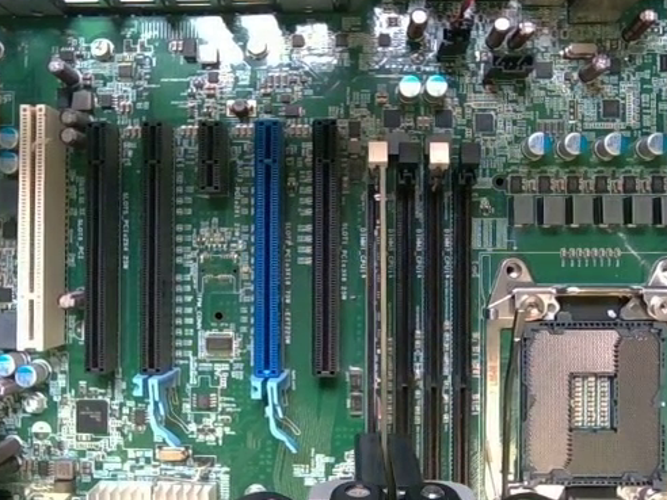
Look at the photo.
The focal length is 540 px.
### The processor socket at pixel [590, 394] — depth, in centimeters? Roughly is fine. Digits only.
19

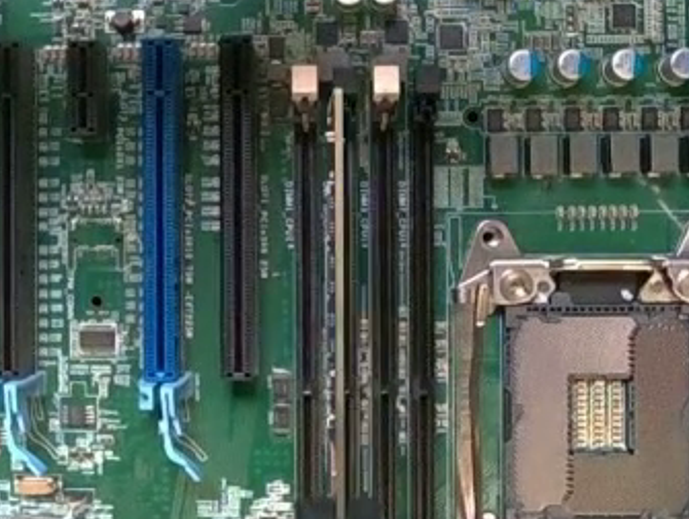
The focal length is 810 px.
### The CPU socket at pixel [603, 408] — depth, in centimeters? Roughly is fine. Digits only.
22

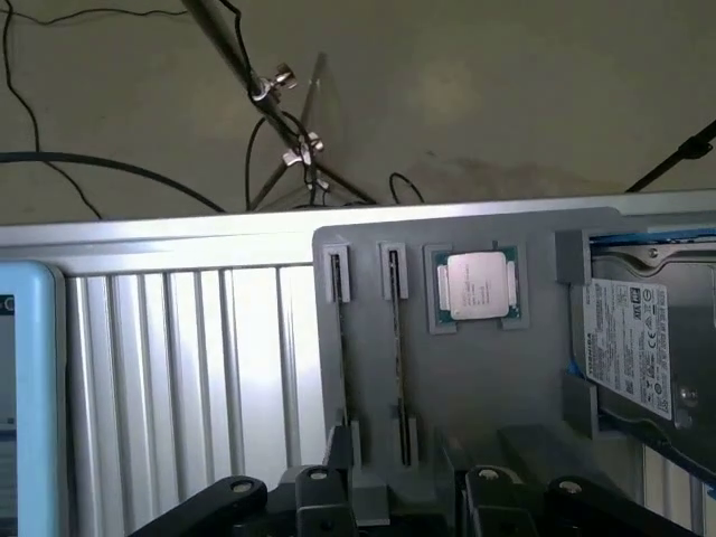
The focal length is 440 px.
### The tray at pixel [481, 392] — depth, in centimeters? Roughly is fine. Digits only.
29

